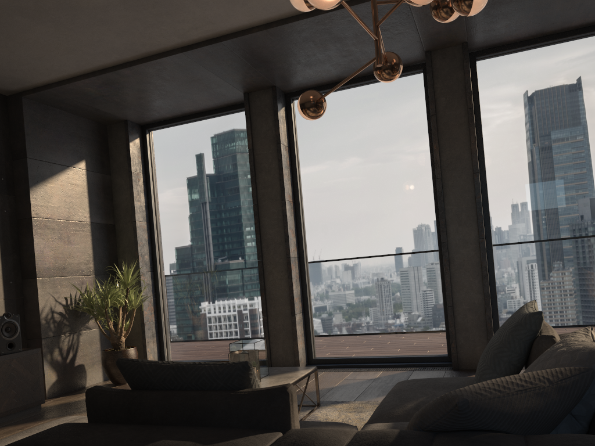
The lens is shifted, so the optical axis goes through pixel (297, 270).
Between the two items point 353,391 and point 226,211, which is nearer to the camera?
point 353,391

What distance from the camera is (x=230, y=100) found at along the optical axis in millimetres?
5706

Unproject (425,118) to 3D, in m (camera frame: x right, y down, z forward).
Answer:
(1.27, -1.51, 5.13)

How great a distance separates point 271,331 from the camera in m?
5.49

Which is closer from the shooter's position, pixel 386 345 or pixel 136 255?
pixel 386 345

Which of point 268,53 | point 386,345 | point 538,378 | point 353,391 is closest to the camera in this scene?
point 538,378

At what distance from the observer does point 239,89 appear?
212 inches

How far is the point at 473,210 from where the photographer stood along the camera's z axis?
4.73 m

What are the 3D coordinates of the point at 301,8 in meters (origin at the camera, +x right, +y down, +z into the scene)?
(0.02, -1.44, 2.82)

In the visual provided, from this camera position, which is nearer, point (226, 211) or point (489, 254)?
point (489, 254)

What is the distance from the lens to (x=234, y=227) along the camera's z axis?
5915mm

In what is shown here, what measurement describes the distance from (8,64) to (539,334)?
469cm

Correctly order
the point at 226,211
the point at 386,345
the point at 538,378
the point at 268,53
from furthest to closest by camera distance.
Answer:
the point at 226,211, the point at 386,345, the point at 268,53, the point at 538,378

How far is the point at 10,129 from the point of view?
514cm

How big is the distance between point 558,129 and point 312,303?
9.54 feet

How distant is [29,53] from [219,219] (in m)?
2.47

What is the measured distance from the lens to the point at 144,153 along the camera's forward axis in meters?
6.28

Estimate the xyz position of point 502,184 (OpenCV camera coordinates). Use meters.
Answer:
(1.96, -0.81, 4.89)

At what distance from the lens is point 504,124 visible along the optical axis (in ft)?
16.0

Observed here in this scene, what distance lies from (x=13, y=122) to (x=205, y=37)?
229cm

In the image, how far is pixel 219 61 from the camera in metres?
4.65

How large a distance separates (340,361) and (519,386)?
4154mm

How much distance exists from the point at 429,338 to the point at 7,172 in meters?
4.52
